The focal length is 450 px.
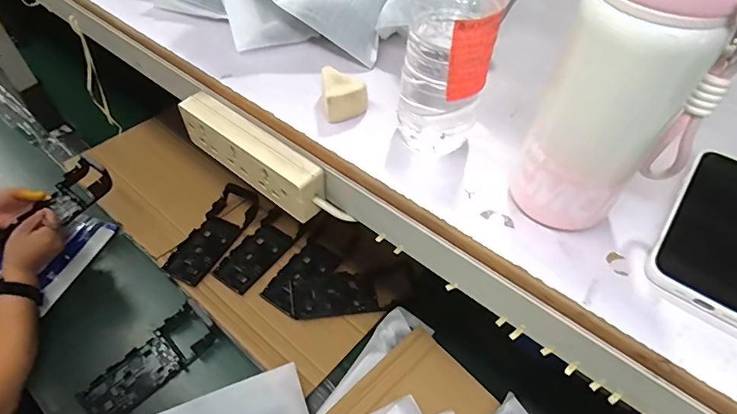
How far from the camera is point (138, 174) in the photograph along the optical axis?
109.2 centimetres

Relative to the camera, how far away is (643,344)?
270mm

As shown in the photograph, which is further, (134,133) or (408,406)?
(134,133)

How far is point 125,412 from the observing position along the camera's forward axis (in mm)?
665

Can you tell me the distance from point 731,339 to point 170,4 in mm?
588

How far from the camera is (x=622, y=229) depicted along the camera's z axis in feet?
1.073

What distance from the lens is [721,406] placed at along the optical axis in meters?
0.257

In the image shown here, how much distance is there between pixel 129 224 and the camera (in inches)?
42.16

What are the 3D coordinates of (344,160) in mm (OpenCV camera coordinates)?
(-21, -39, 374)

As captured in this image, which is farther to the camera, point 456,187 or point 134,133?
point 134,133

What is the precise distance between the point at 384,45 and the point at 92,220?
2.398 ft

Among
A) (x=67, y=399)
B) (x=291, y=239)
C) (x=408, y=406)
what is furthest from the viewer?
(x=291, y=239)

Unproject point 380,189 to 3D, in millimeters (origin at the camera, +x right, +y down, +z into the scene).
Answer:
(10, -14, 354)

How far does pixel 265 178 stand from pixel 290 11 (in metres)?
0.169

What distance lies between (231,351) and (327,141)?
51.4cm

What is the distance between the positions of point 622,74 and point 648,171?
0.089 m

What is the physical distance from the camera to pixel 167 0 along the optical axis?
50.6 centimetres

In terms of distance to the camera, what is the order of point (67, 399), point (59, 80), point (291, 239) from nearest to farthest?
1. point (67, 399)
2. point (291, 239)
3. point (59, 80)

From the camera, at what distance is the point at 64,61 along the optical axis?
47.10 inches

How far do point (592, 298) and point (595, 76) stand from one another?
138mm

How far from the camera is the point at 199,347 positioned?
714 millimetres

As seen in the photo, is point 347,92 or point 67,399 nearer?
point 347,92

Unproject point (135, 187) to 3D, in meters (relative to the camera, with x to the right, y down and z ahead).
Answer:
(-0.581, -0.049, 1.092)
